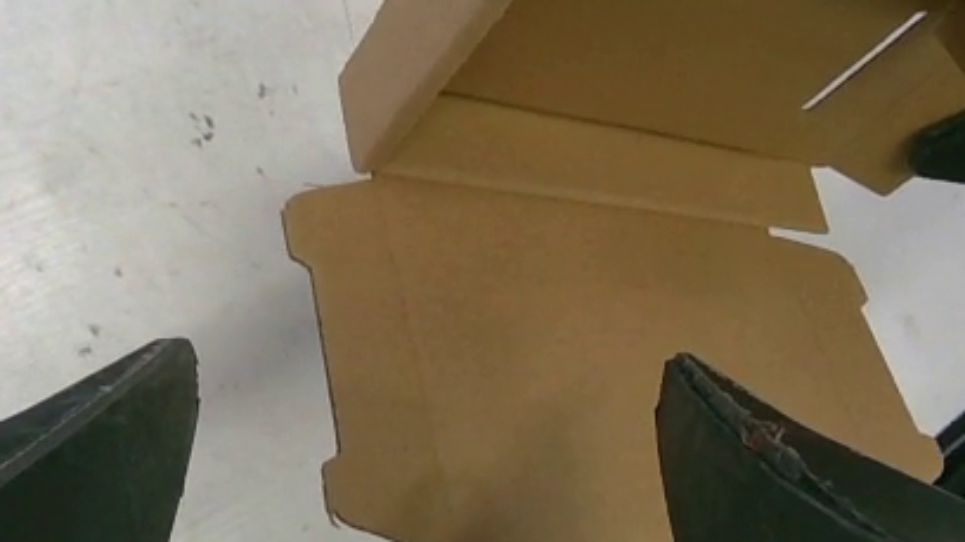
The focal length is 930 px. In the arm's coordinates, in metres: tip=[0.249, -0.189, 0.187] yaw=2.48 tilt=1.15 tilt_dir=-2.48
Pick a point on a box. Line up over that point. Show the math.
Box: pixel (592, 86)
Going straight down, the gripper lands at: (382, 374)
Offset right in the picture ≈ 0.055 m
Offset up in the picture ≈ 0.069 m
Picture right, in the arm's axes = (cos(yaw), sin(yaw)) = (cos(2.48), sin(2.48)) = (-0.789, 0.614)
Picture up, in the arm's axes = (-sin(yaw), cos(yaw)) = (-0.614, -0.789)
Move = offset right * picture right + offset up * picture up = 0.055 * (-0.789, 0.614) + 0.069 * (-0.614, -0.789) = (-0.086, -0.021) m
Target = tip + move = (0.249, -0.189) + (-0.086, -0.021) = (0.163, -0.210) m
Distance to move = sqrt((-0.086)^2 + (-0.021)^2) = 0.089 m
Lined up to begin with (within 0.02 m)? 0.089 >= 0.02, so no
